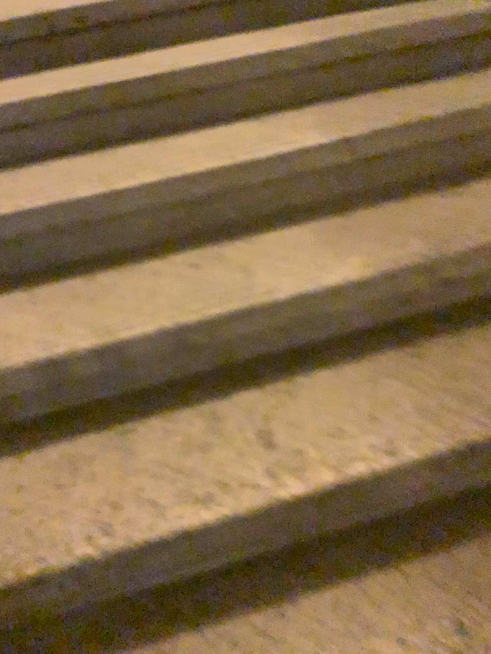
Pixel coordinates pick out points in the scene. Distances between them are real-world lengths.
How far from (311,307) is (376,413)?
25 centimetres

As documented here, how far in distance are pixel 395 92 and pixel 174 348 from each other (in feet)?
3.13

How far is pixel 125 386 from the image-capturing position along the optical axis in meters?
1.16

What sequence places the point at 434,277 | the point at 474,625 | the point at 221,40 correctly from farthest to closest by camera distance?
the point at 221,40 → the point at 434,277 → the point at 474,625

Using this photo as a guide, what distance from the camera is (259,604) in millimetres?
919

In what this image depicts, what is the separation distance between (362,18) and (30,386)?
1.34 metres

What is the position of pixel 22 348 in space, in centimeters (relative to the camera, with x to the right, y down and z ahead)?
(-40, 4, 107)

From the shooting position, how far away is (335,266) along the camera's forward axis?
1164 millimetres

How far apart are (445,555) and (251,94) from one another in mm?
1205

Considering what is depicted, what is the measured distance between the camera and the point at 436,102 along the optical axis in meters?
1.44

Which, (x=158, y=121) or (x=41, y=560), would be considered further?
(x=158, y=121)

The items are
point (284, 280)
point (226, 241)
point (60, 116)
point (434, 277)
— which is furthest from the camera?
point (60, 116)

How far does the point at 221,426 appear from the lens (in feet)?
3.45

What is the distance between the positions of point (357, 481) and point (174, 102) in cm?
109

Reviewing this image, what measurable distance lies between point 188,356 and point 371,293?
39cm

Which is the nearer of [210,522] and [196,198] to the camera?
[210,522]

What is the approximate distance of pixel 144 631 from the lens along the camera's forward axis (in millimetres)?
919

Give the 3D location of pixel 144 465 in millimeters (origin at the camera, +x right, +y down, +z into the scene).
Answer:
(-169, 233, 1000)

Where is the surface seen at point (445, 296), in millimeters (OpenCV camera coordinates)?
(422, -65, 1249)

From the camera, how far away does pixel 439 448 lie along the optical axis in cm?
96

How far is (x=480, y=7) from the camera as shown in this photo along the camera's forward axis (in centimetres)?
160

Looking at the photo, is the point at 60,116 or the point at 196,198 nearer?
the point at 196,198

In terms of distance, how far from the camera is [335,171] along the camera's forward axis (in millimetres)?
1409
